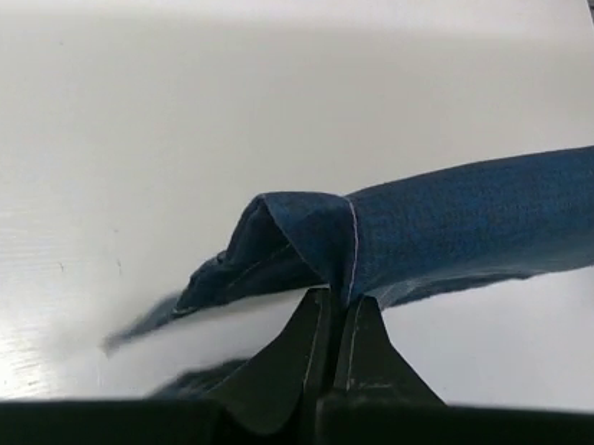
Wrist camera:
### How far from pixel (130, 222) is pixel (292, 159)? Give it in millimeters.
174 mm

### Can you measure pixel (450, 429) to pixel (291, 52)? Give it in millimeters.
621 mm

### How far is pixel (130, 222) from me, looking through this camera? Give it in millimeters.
521 mm

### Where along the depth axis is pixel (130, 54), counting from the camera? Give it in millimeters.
557 mm

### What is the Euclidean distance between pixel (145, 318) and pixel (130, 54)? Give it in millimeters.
249 mm

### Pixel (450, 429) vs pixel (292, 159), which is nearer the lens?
Pixel (450, 429)

